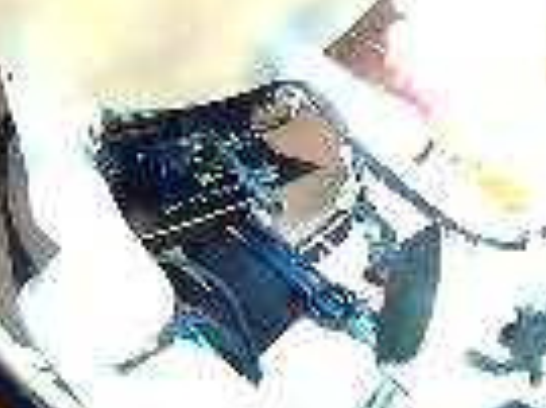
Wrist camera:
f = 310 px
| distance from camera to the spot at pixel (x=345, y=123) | 424 millimetres. |
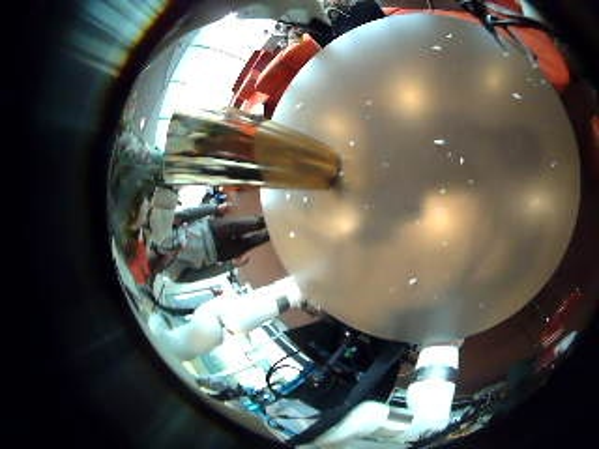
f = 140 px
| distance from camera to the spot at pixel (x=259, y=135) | 132 millimetres. |
